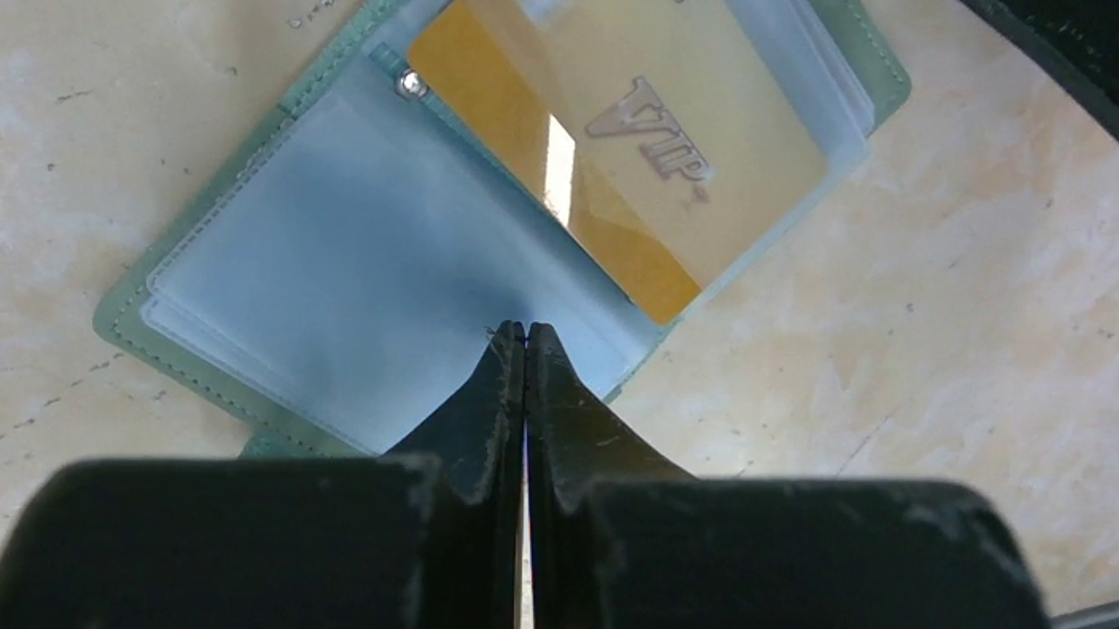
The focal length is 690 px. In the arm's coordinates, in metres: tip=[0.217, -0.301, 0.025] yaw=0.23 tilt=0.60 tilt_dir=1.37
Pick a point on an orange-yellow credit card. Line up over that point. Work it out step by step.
Orange-yellow credit card: pixel (588, 59)
Where the gripper would land: (515, 321)
Gap right in the picture ≈ 0.013 m
Gap up in the picture ≈ 0.059 m
Picture right, in the arm's axes = (cos(yaw), sin(yaw)) = (cos(0.23), sin(0.23)) = (0.974, 0.228)
Picture up, in the arm's axes = (-sin(yaw), cos(yaw)) = (-0.228, 0.974)
Move = gap right · picture right + gap up · picture up = 0.013 · (0.974, 0.228) + 0.059 · (-0.228, 0.974) = (-0.001, 0.060) m
Goal = tip + move = (0.217, -0.301) + (-0.001, 0.060) = (0.216, -0.241) m
Distance to move = √((-0.001)² + 0.060²) = 0.060 m
Lined up before moving (within 0.02 m)? 0.060 ≥ 0.02, so no
